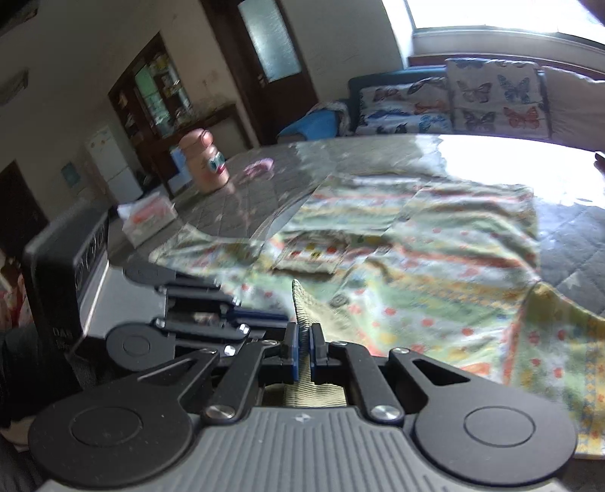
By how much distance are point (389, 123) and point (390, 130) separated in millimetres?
55

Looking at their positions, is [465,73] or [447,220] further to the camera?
[465,73]

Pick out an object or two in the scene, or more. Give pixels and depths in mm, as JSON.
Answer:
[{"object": "tissue pack", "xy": [148, 221], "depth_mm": 555}, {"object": "dark wooden door", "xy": [272, 49], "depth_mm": 2163}]

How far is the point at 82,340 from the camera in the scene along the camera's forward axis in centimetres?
13.5

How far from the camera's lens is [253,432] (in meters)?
0.05

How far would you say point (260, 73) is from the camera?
7.788ft

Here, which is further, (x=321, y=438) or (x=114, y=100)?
(x=114, y=100)

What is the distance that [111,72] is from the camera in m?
2.97

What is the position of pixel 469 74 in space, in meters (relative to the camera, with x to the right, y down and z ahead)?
(0.971, -1.086, 1.137)

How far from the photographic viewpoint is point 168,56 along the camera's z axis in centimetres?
237.5

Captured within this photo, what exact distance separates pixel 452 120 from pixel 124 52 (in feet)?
14.15

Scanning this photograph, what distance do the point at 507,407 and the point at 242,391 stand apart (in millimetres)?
68

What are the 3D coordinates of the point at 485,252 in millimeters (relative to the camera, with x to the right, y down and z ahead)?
(182, -10, 236)

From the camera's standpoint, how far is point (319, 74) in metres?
1.87

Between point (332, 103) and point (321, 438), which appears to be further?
point (332, 103)

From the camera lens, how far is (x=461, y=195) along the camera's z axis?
323 mm

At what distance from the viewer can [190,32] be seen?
2.03m

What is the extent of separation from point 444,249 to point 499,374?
0.488ft
